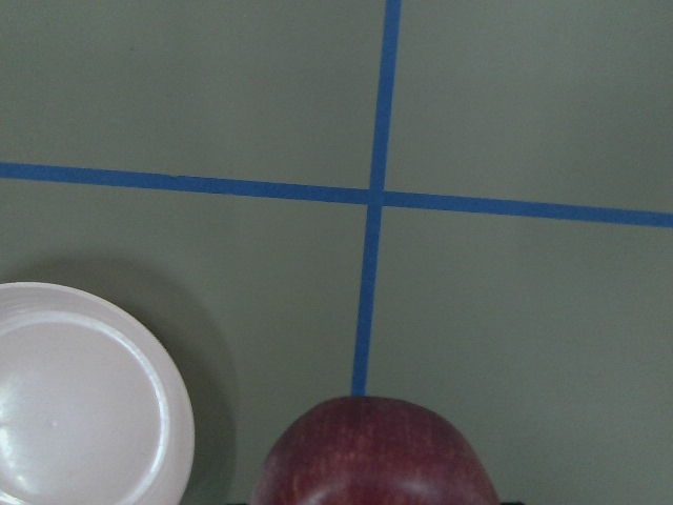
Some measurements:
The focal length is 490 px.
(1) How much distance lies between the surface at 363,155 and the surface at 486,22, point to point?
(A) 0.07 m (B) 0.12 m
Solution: B
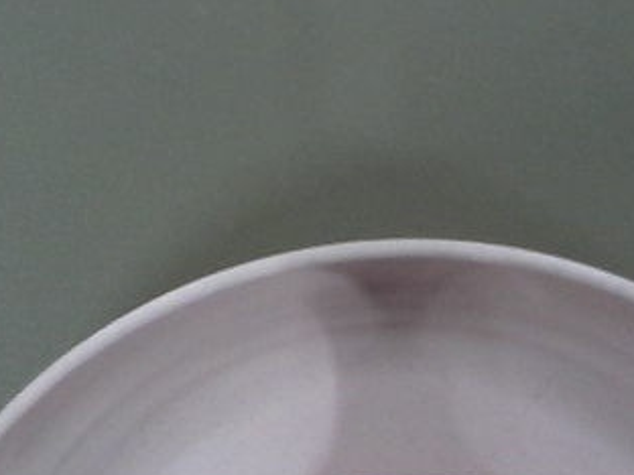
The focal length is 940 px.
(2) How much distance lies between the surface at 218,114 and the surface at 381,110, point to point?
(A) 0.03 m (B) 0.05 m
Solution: A
